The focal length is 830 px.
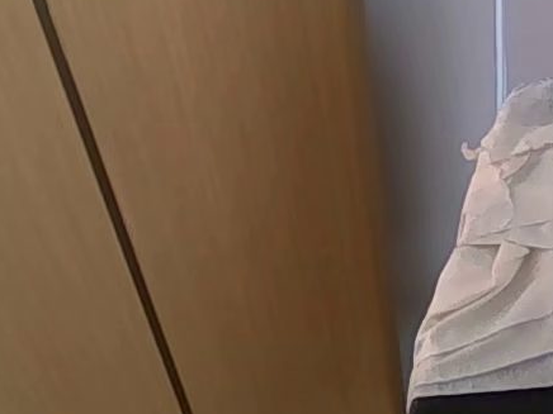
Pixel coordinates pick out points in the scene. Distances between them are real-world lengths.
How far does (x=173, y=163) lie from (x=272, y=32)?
0.331 feet

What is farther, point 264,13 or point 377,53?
point 377,53

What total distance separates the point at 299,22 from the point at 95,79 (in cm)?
10.8

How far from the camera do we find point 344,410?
59.4 centimetres

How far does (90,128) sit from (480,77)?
24.8cm

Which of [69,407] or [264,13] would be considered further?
[69,407]

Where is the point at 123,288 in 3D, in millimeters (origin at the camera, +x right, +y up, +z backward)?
(-86, -47, -538)

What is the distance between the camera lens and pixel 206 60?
0.418 metres

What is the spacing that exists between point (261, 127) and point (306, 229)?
0.240 ft

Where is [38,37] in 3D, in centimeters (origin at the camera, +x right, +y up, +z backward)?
(-10.8, 8.1, -42.6)

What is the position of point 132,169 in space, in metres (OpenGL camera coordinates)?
(-0.072, 0.021, -0.473)

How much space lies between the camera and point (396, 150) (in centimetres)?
60.2

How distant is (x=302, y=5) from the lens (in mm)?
389

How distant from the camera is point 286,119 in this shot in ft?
1.421

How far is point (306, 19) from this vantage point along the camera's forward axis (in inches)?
15.51

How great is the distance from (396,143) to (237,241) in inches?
6.32

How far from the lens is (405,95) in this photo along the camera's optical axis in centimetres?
56.9

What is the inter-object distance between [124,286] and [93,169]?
0.298 ft

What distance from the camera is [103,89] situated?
441mm

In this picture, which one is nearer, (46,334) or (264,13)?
(264,13)

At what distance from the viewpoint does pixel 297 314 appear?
1.743 feet
